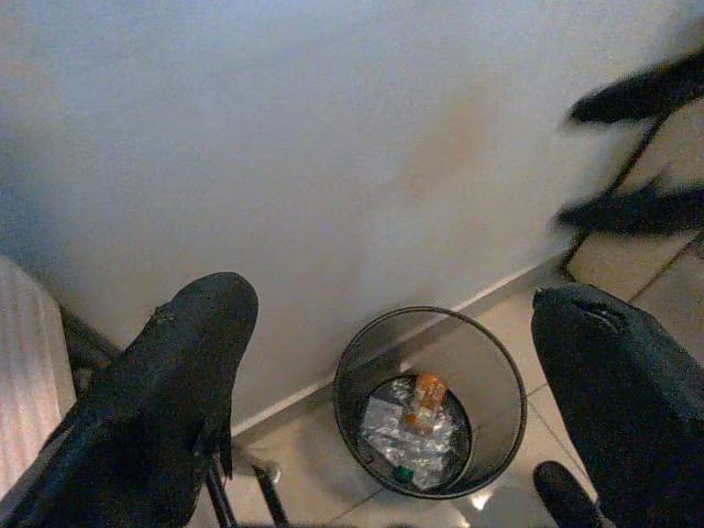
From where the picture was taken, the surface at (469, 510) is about 28 in away.
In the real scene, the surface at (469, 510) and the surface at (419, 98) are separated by 26 in, point to point.
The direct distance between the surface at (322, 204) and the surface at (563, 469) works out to 26 in.
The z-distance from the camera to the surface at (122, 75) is 8 in.
